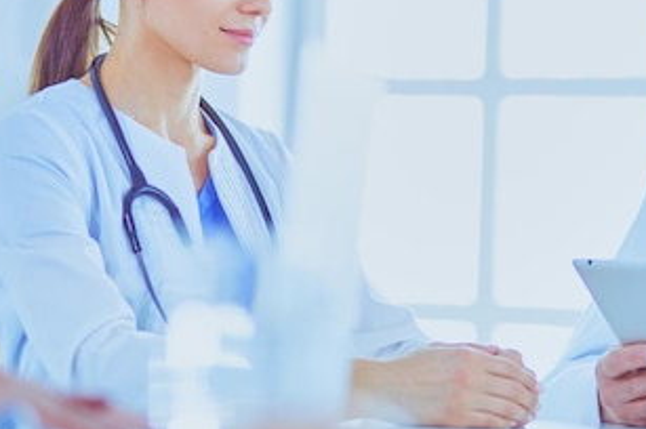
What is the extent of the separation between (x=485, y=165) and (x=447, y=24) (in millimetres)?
388

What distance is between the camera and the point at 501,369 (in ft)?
5.96

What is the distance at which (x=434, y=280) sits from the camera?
14.3ft

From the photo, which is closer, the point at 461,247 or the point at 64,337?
the point at 64,337

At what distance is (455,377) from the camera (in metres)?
1.78

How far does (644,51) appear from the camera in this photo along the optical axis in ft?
13.8

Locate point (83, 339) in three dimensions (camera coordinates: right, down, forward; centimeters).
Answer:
(-24, 13, 172)

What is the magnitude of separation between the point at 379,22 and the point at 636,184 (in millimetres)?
801

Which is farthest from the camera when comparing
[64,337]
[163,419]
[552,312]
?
[552,312]

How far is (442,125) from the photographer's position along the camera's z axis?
4.36 metres

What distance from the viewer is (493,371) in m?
1.81

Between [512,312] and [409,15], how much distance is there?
2.69 feet

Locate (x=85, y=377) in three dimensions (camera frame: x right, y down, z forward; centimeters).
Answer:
(-23, 15, 160)

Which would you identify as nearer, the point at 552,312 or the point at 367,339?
the point at 367,339

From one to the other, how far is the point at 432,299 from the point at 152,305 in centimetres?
255

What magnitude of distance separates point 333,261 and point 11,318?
1.58 m

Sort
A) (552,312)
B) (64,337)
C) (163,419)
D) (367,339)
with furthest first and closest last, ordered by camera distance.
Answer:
(552,312)
(367,339)
(64,337)
(163,419)

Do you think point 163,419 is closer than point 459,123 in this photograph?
Yes

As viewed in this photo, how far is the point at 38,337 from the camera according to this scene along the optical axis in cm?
179

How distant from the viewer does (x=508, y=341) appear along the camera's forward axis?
4303mm

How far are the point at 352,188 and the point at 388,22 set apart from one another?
4039 millimetres

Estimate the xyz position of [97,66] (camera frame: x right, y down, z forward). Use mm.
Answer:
(-287, -189, 2138)

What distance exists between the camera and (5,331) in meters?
1.96
